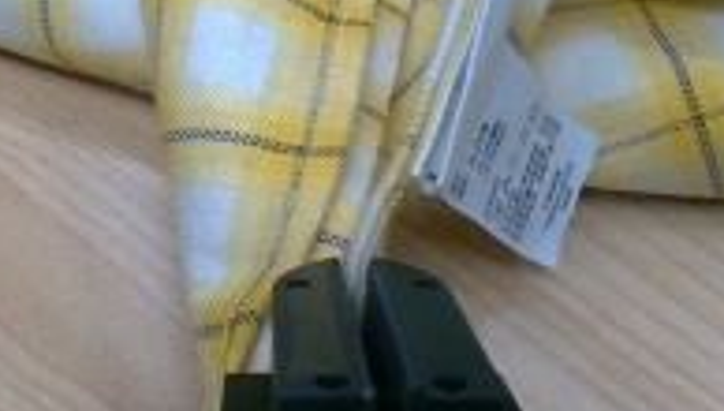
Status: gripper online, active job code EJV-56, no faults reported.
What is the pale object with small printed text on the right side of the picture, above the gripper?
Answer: A white care label
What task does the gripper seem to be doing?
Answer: Gripping or handling fabric
Which is nearer to the camera, would you say: the spot at (285, 128) or the white care label at (505, 166)? Reply in plain English.
Answer: That's the spot at (285, 128).
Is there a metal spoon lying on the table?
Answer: No, there is no spoon in view.
How far does the spot at (184, 147) lie from the point of view of this shot? I need it in metres. Reply in plain English.
Answer: Roughly 0.115 meters from the viewpoint.
Tell me the distance between the spot at (285, 128) and the white care label at (505, 166). I need it in metres. Reply in plain English.
Answer: approx 0.049 meters
What distance separates the spot at (651, 326) from the spot at (102, 192)? I need it in metres. Reply in plain English.
Answer: About 0.106 meters apart.
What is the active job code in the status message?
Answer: EJV-56
